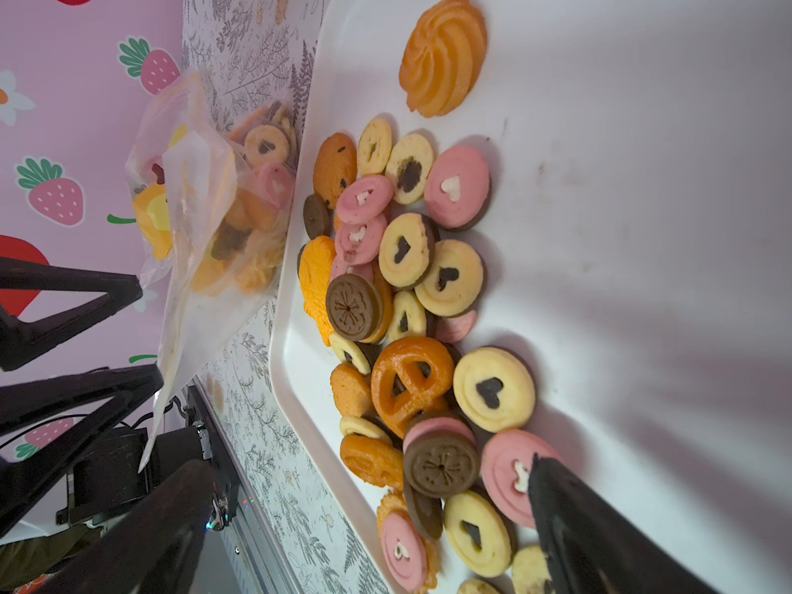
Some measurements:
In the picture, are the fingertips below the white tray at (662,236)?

yes

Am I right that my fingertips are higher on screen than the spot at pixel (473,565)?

yes

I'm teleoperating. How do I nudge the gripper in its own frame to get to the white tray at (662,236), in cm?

8.4 to the right, 5.8 up, 3.1 forward

